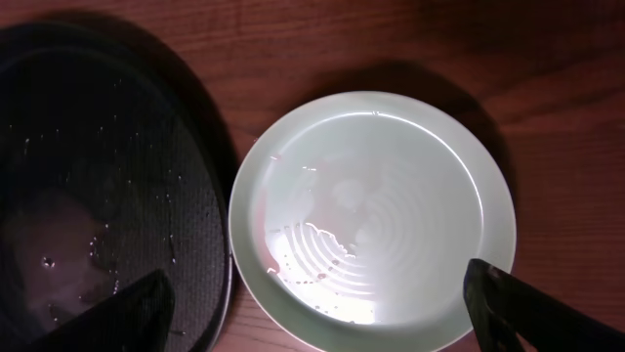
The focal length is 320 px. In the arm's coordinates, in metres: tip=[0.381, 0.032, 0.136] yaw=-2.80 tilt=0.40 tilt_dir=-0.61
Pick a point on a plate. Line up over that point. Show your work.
Plate: at (371, 215)
Going straight down, the gripper lands at: (356, 203)
Gap right in the picture ≈ 0.011 m
Gap up in the picture ≈ -0.008 m
Picture right, in the arm's axes = (cos(yaw), sin(yaw)) = (cos(-2.80), sin(-2.80)) = (-0.942, -0.335)
Picture up, in the arm's axes = (-sin(yaw), cos(yaw)) = (0.335, -0.942)
Move = gap right × picture right + gap up × picture up = 0.011 × (-0.942, -0.335) + (-0.008) × (0.335, -0.942) = (-0.013, 0.004) m
New position = tip + move = (0.381, 0.032) + (-0.013, 0.004) = (0.368, 0.036) m
Length of the move = √((-0.013)² + 0.004²) = 0.014 m
Already lined up (within 0.02 m)? 0.014 < 0.02, so yes
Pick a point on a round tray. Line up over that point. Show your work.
Round tray: at (98, 196)
Going straight down, the gripper lands at: (356, 203)
Gap right in the picture ≈ -0.240 m
Gap up in the picture ≈ -0.007 m (measured parallel to the ground, though from here the point appears above the landing spot)
Picture right, in the arm's axes = (cos(yaw), sin(yaw)) = (cos(-2.80), sin(-2.80)) = (-0.942, -0.335)
Picture up, in the arm's axes = (-sin(yaw), cos(yaw)) = (0.335, -0.942)
Move = gap right × picture right + gap up × picture up = -0.240 × (-0.942, -0.335) + (-0.007) × (0.335, -0.942) = (0.224, 0.087) m
New position = tip + move = (0.381, 0.032) + (0.224, 0.087) = (0.605, 0.119) m
Length of the move = √(0.224² + 0.087²) = 0.240 m
Already lined up (within 0.02 m)? 0.240 ≥ 0.02, so no
